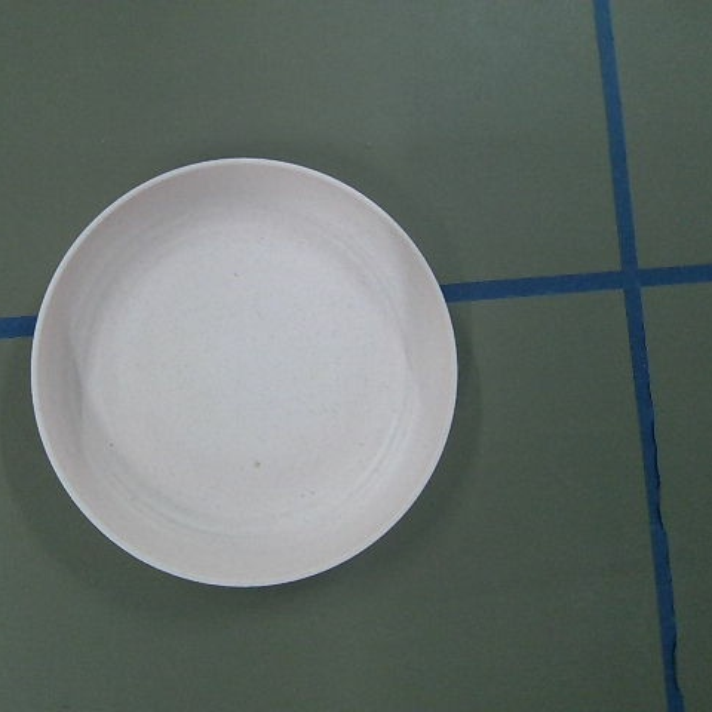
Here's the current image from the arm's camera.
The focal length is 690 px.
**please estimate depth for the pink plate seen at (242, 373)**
~346 millimetres

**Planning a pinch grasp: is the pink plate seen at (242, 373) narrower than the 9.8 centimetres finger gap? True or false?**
False

